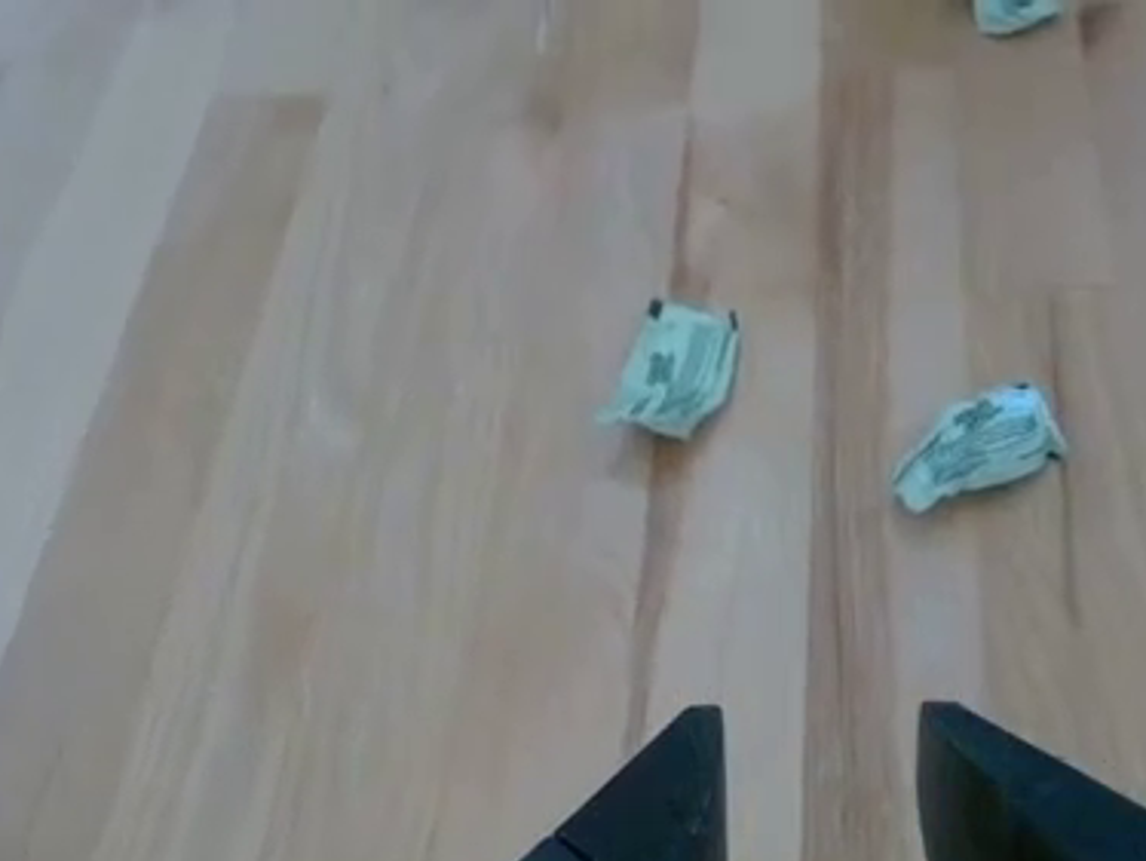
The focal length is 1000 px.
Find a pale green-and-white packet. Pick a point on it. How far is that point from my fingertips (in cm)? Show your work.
Where the fingertips would meet: at (813, 735), depth: about 11.0 cm
Pale green-and-white packet: at (997, 439), depth: about 28.0 cm
Ahead = object depth - fingertip depth = 28.0 - 11.0 = 17.0 cm
Right of the fingertips: about 6.8 cm
Down from the fingertips: about -5.3 cm
Distance = sqrt(ahead^2 + right^2 + down^2) = sqrt(17.0^2 + 6.8^2 + (-5.3)^2) = 19.1 cm
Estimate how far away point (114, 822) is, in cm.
26.4
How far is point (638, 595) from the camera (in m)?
0.28
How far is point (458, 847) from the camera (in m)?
0.25
